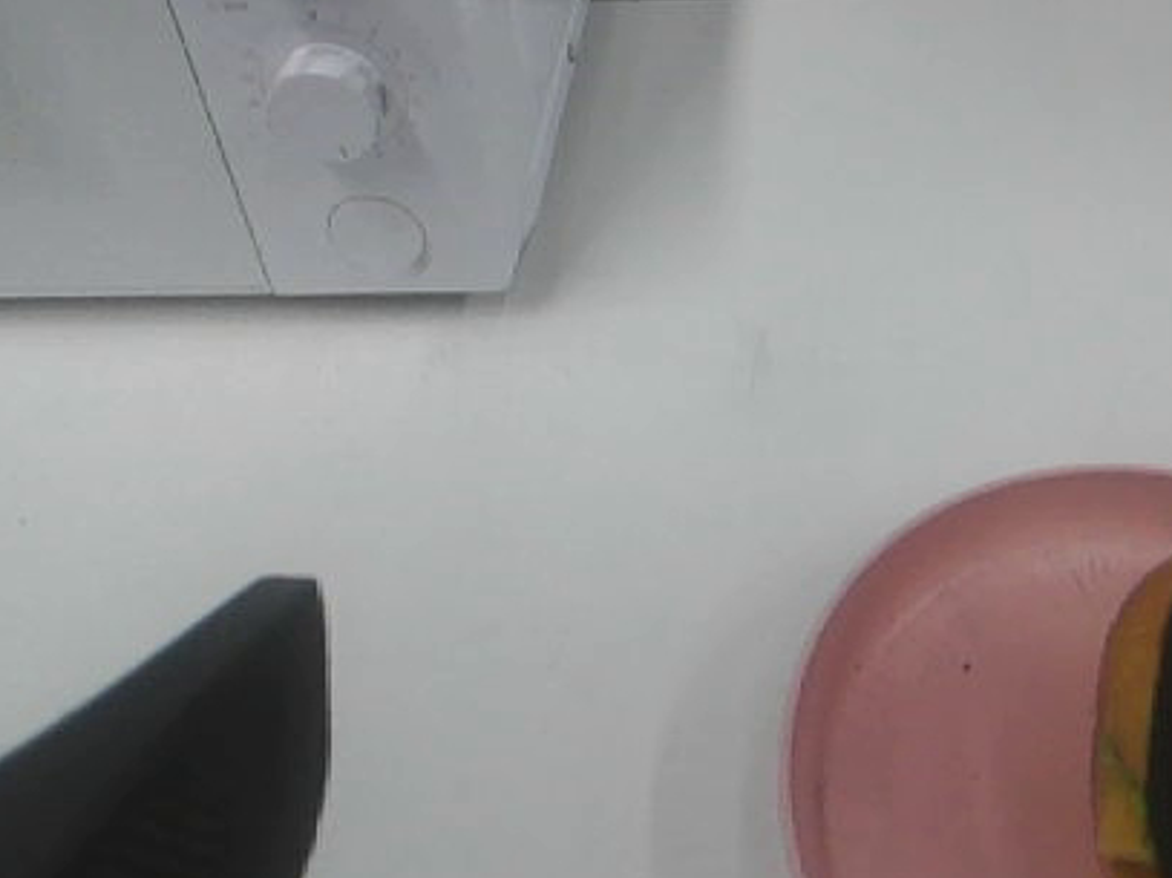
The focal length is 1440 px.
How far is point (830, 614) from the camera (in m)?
0.416
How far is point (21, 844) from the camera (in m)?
0.079
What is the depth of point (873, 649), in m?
0.430
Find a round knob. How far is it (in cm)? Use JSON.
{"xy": [329, 99], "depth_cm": 47.2}
